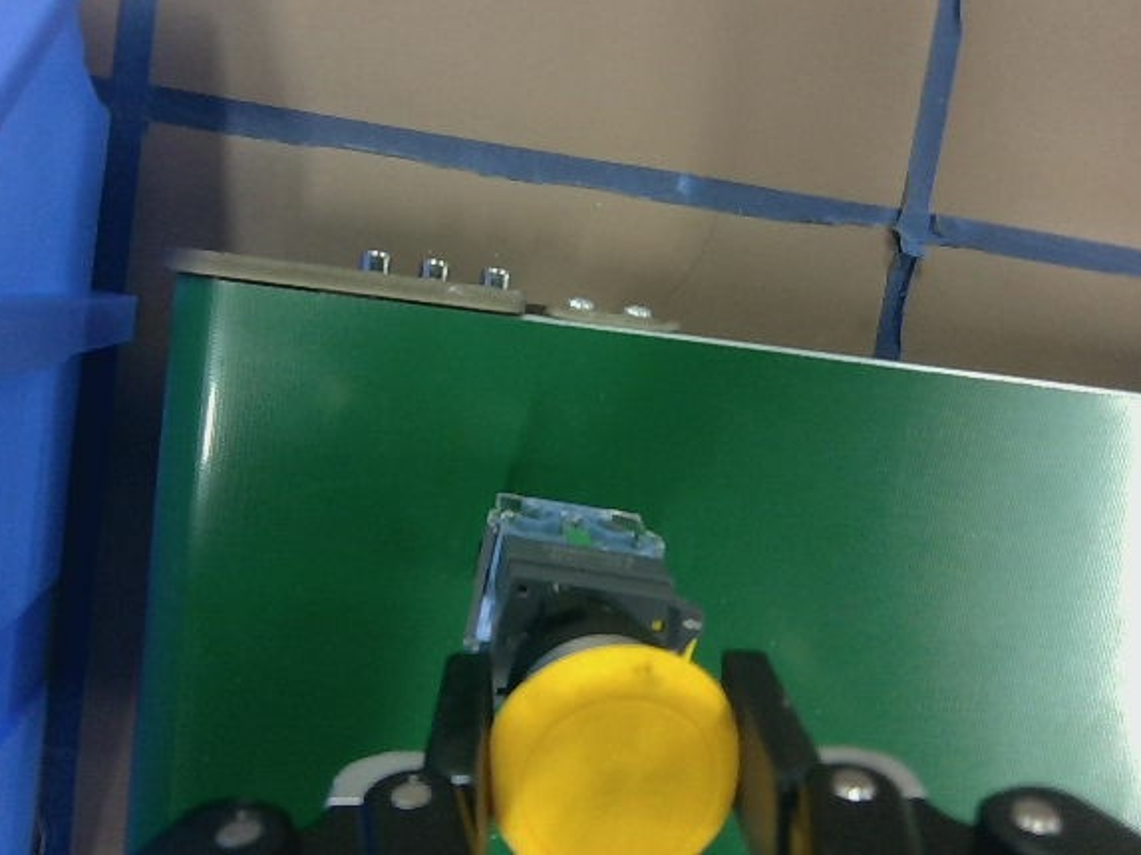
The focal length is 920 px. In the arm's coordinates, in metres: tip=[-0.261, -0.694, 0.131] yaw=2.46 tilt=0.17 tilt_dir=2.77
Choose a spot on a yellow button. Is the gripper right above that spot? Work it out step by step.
Yellow button: at (613, 754)
Spot straight below the gripper: (603, 711)
Offset right in the picture ≈ -0.006 m
Offset up in the picture ≈ 0.008 m, after correcting for the viewing angle (in raw pixels, the point is below the landing spot)
Picture right, in the arm's axes = (cos(yaw), sin(yaw)) = (cos(2.46), sin(2.46)) = (-0.777, 0.630)
Picture up, in the arm's axes = (-sin(yaw), cos(yaw)) = (-0.630, -0.777)
Move = offset right × picture right + offset up × picture up = -0.006 × (-0.777, 0.630) + 0.008 × (-0.630, -0.777) = (0.000, -0.010) m
New position = tip + move = (-0.261, -0.694) + (0.000, -0.010) = (-0.261, -0.704) m
Distance to move = √(0.000² + (-0.010)²) = 0.010 m
Lined up (within 0.02 m)? 0.010 < 0.02, so yes
